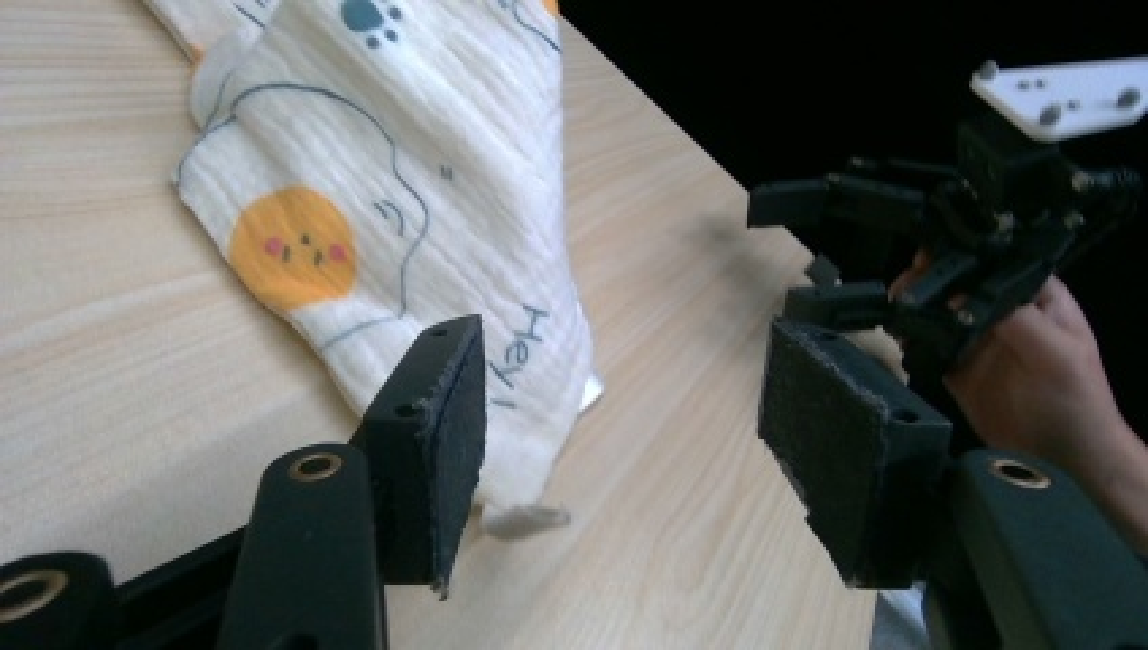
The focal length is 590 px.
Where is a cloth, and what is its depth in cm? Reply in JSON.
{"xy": [404, 215], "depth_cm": 16.0}
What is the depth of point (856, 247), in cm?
31.5
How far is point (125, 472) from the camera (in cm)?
12.1
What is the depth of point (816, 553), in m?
0.22
